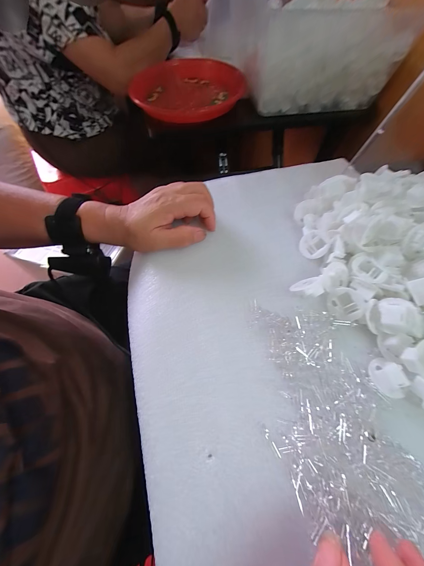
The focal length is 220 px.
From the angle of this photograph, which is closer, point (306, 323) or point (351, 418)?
point (351, 418)

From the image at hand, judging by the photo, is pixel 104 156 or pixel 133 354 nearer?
pixel 133 354

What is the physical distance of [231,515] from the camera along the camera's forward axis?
0.503 ft

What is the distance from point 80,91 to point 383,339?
0.84 m

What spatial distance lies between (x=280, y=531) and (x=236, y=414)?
0.234ft

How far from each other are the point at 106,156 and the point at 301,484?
2.767 ft

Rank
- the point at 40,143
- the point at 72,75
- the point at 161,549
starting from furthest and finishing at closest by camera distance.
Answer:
the point at 40,143 → the point at 72,75 → the point at 161,549

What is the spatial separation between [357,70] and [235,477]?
2.049 feet

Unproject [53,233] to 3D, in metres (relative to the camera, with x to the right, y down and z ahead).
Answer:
(-0.184, -0.058, 0.261)

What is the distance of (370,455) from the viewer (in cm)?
16.8

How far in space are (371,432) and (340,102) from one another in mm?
569

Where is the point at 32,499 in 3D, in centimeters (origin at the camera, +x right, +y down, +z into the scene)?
(-12.9, 15.7, 16.2)

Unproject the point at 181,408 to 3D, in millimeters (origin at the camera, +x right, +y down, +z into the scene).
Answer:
(-25, 104, 187)

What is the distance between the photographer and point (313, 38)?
0.35 m

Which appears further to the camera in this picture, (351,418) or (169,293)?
(169,293)

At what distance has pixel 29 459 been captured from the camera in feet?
0.56

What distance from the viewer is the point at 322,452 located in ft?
0.55

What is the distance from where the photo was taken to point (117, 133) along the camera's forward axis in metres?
0.68

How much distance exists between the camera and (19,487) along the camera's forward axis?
0.16 metres

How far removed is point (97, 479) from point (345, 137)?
28.71 inches

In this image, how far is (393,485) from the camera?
16.1cm

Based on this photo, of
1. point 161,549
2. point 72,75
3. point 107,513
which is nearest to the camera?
point 161,549

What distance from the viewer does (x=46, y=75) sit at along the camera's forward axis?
550 mm
